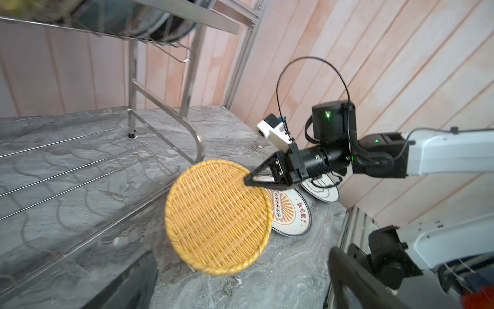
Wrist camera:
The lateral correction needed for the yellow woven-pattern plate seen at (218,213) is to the left.
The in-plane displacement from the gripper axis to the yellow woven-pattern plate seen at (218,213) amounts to 3.6 cm to the left and 11.7 cm down.
